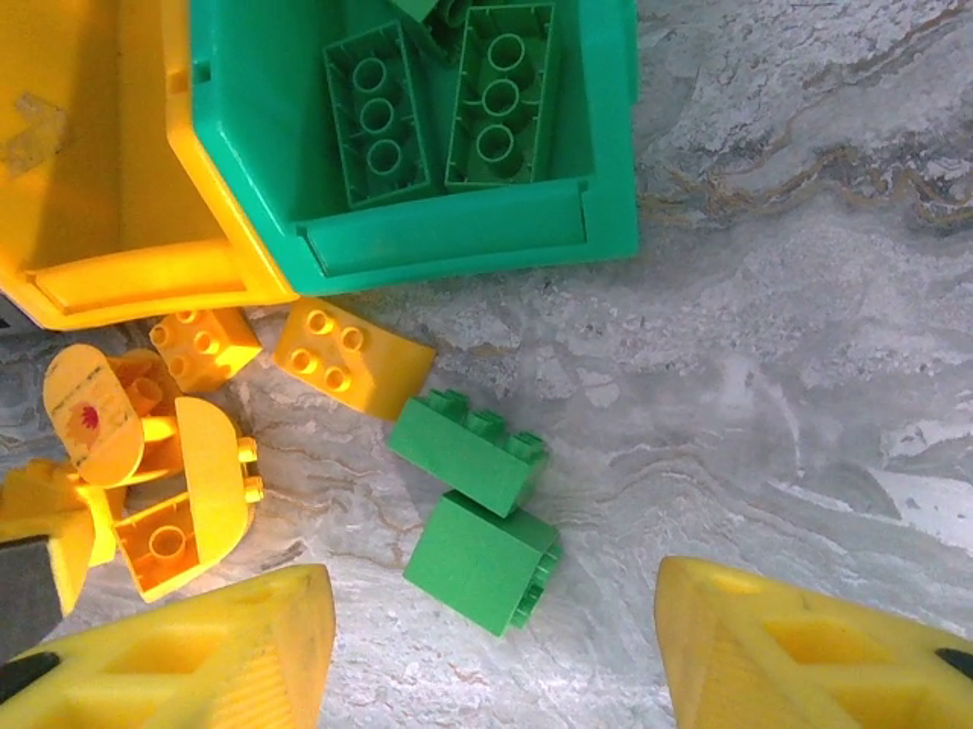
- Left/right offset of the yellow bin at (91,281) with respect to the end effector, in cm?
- 15cm to the left
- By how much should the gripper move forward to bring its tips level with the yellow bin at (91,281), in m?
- Approx. 0.15m
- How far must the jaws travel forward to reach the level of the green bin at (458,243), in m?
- Approx. 0.12m
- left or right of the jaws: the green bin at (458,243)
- Left
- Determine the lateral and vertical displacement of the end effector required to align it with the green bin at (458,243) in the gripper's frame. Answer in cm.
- 1cm to the left, 3cm up
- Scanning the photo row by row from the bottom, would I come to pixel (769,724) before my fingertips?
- Yes
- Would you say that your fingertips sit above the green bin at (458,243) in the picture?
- No
